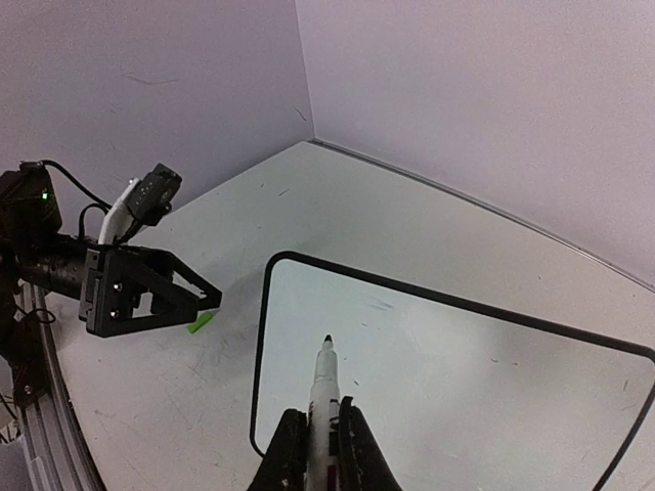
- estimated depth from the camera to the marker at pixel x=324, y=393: 10cm
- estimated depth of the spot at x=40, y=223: 23cm
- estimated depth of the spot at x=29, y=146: 45cm
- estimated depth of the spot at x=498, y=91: 48cm
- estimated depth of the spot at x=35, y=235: 23cm
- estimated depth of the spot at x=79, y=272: 25cm
